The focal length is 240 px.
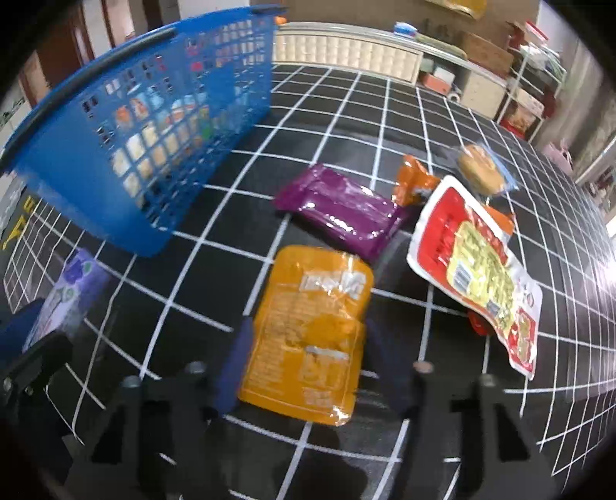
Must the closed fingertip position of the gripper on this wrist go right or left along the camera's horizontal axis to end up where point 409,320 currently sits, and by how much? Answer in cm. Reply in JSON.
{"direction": "right", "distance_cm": 5.6}

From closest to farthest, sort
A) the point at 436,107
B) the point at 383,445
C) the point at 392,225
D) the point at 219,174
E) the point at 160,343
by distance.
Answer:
the point at 383,445 → the point at 160,343 → the point at 392,225 → the point at 219,174 → the point at 436,107

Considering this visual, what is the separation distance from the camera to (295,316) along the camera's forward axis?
0.107 meters

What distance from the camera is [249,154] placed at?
188mm

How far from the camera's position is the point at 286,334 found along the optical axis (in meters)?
0.104

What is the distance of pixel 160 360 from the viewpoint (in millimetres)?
110

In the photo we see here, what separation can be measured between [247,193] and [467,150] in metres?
0.200

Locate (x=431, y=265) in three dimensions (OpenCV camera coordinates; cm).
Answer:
(6.3, 0.2, 11.0)

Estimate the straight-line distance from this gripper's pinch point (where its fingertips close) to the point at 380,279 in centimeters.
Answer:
4.9

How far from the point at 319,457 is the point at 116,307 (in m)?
0.160

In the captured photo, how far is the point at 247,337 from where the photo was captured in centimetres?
9.6

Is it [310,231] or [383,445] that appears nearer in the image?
[383,445]

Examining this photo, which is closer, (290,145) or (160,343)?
(160,343)

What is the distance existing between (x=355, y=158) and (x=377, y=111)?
0.111 meters

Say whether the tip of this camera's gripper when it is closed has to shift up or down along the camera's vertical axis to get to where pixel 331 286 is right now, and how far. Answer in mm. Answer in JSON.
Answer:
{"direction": "up", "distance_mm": 25}

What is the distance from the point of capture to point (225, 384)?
0.071 metres

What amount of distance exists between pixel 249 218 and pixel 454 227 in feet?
0.441

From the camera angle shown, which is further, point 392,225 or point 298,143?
point 298,143

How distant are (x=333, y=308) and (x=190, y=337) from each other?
0.083m

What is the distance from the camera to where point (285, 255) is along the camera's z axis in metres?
0.121

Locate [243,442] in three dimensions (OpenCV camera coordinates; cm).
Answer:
(-3.5, 9.5, 9.2)

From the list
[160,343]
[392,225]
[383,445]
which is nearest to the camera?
[383,445]

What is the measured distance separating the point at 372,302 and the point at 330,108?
0.224 m

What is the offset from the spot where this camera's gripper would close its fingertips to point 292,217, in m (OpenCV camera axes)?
(-0.013, -0.066, 0.026)

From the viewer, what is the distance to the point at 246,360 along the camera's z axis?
0.093 metres

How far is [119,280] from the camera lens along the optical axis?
132 mm

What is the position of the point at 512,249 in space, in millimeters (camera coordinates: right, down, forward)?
(176, -10, 148)
